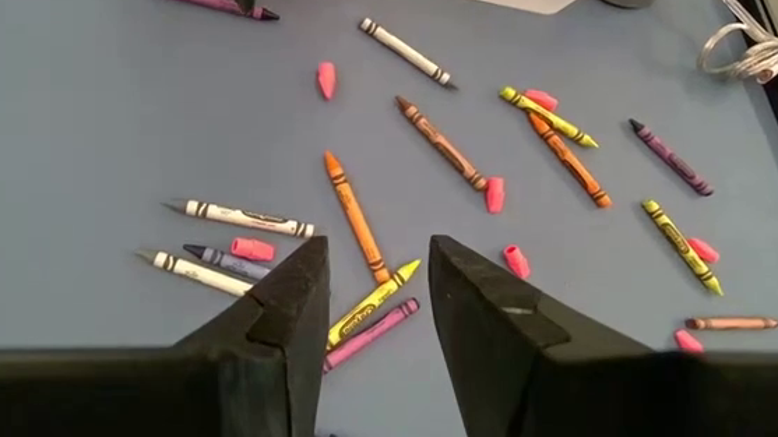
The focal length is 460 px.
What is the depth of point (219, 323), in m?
0.065
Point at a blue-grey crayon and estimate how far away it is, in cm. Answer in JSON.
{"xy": [208, 254], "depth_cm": 26.6}
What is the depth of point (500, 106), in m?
0.356
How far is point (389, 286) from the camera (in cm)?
28.5
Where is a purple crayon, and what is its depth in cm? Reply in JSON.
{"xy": [699, 184], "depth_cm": 38.1}
